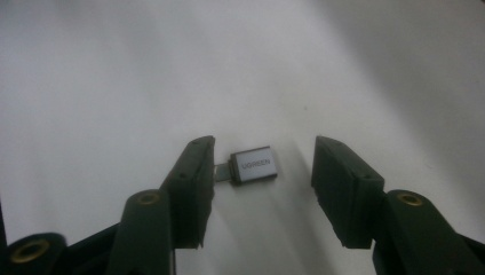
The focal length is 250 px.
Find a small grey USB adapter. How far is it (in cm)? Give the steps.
Position in the image: (249, 166)
Edges: (241, 152), (247, 182)
Apparent size = √((247 − 241)² + (182 − 152)²) = 31 px
Real size ≈ 1.3 cm
Depth = focal length × real size ÷ apparent size = 250 × 1.3 ÷ 31 = 10.5 cm
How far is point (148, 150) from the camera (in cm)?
11.8
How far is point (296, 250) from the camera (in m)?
0.106
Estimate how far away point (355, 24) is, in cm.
14.4
